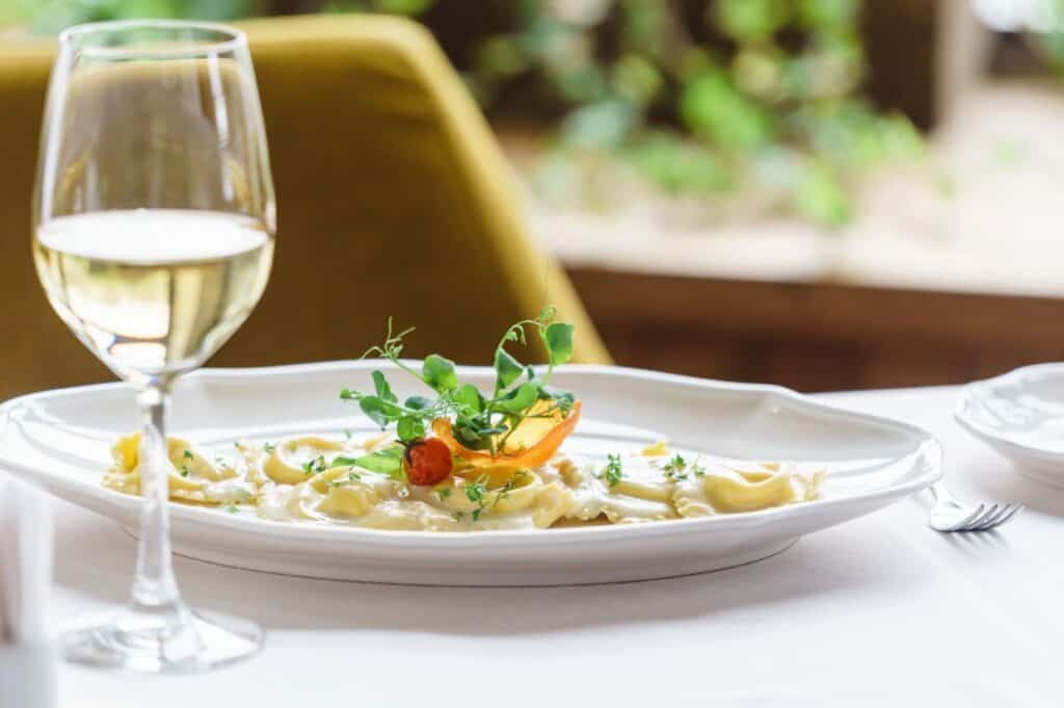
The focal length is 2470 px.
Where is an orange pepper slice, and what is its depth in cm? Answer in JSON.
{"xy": [516, 457], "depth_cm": 91.1}
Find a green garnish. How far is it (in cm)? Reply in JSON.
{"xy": [466, 397], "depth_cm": 91.5}
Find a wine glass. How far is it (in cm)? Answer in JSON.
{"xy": [156, 270], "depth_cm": 80.2}
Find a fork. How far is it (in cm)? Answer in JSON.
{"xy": [966, 513], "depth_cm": 95.9}
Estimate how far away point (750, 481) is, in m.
0.928
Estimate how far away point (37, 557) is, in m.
0.761
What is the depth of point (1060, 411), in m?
1.100
